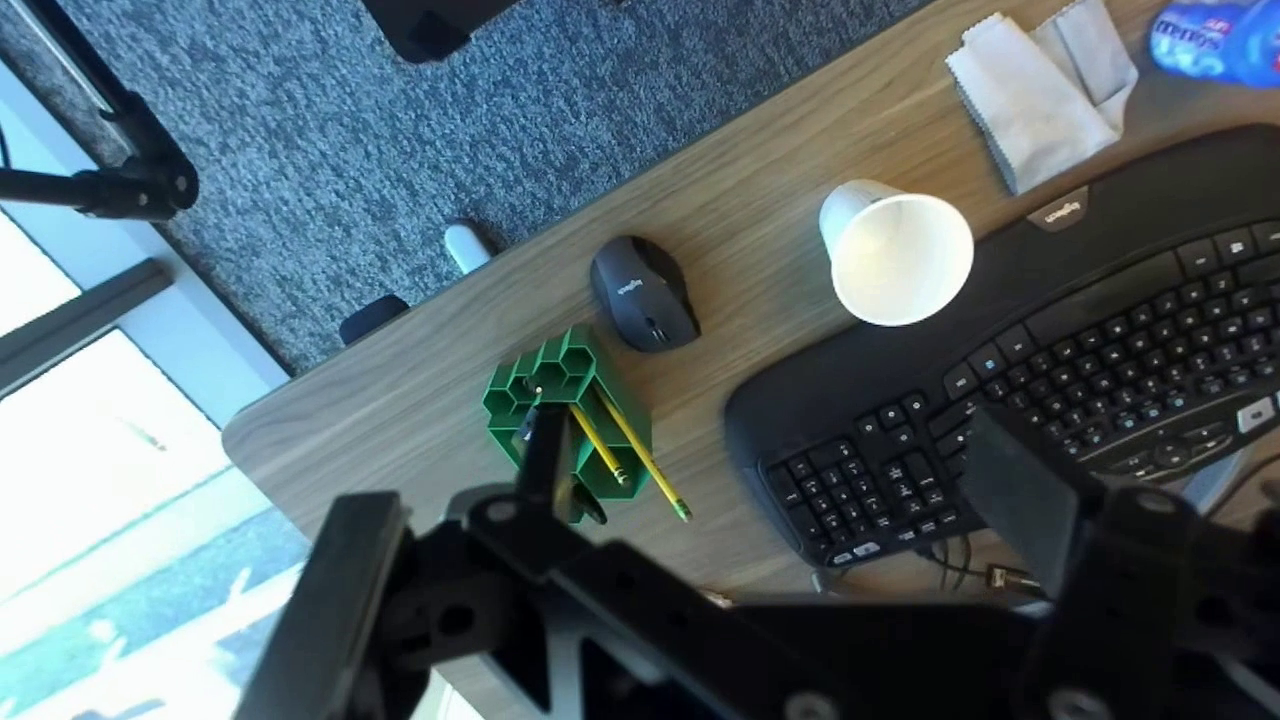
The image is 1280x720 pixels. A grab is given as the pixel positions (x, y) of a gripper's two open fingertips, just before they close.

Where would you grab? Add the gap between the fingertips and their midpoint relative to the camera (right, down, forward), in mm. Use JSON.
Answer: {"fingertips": [[602, 318], [694, 268]], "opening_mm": 85, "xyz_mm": [8, -52, 582]}

